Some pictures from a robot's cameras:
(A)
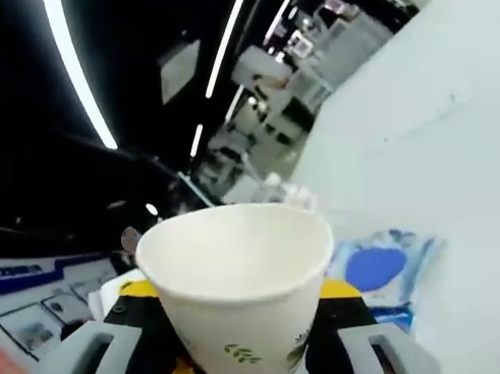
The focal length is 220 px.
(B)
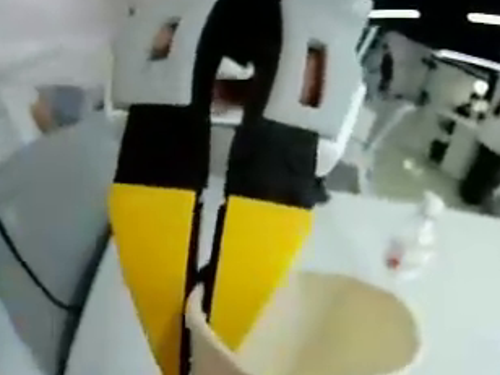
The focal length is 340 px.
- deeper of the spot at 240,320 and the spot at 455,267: The spot at 455,267
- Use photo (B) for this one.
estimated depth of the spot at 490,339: 0.40 m
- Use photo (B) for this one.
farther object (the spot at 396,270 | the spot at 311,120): The spot at 396,270
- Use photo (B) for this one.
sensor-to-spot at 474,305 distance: 0.47 m
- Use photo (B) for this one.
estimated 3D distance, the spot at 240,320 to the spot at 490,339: 0.53 m
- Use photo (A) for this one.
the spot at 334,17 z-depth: 1.97 m
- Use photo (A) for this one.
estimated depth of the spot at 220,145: 4.86 m
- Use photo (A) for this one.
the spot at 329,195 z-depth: 0.54 m
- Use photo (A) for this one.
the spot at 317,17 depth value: 2.19 m
